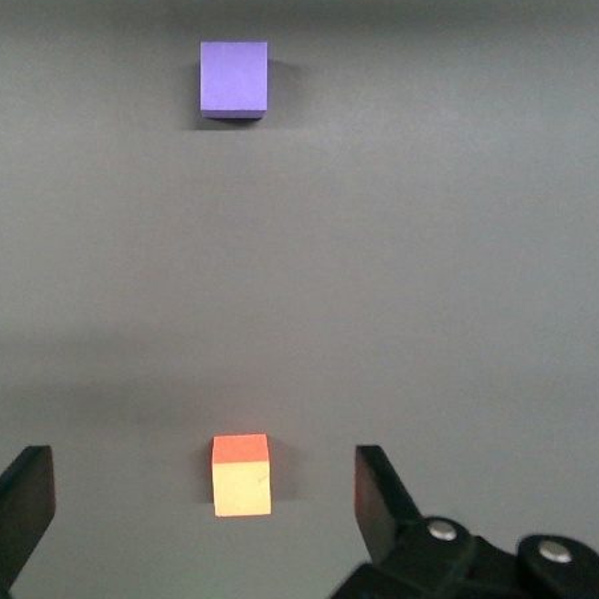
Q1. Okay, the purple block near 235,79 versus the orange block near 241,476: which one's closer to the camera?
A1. purple block

